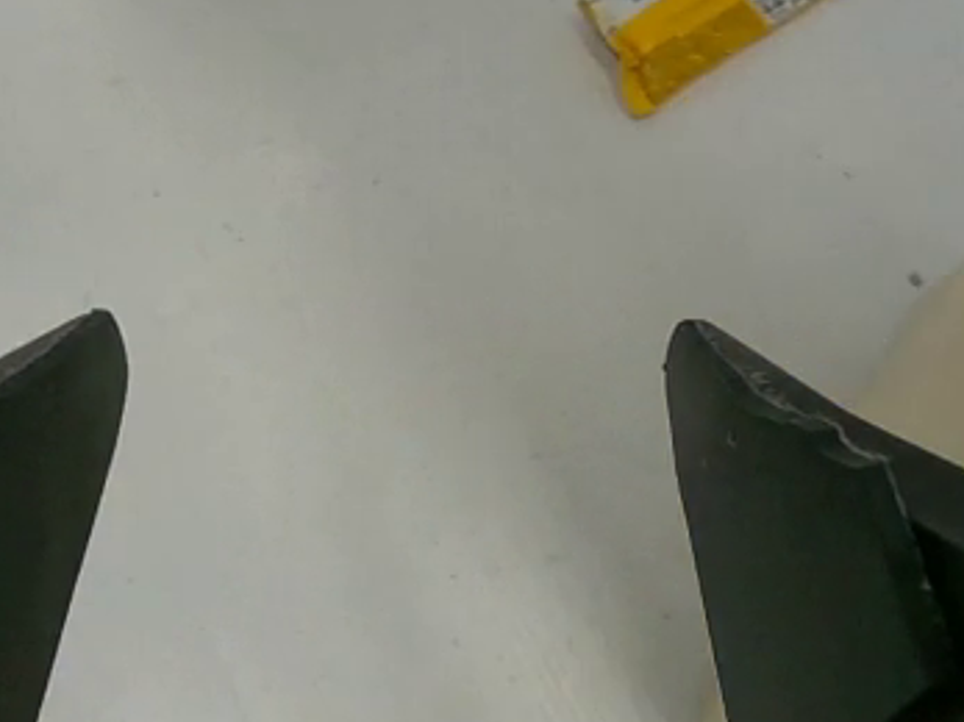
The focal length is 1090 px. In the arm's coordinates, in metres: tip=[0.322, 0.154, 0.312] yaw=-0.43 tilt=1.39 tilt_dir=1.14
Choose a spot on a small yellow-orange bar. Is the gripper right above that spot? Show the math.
Small yellow-orange bar: pixel (715, 4)
Spot straight below the gripper: (420, 647)
Error right in the picture ≈ 0.134 m
Error up in the picture ≈ 0.283 m
Picture right, in the arm's axes = (cos(yaw), sin(yaw)) = (cos(-0.43), sin(-0.43)) = (0.909, -0.417)
Picture up, in the arm's axes = (-sin(yaw), cos(yaw)) = (0.417, 0.909)
Move = error right × picture right + error up × picture up = 0.134 × (0.909, -0.417) + 0.283 × (0.417, 0.909) = (0.240, 0.201) m
New position = tip + move = (0.322, 0.154) + (0.240, 0.201) = (0.562, 0.355) m
Length of the move = √(0.240² + 0.201²) = 0.313 m
Lined up (within 0.02 m)? 0.313 ≥ 0.02, so no
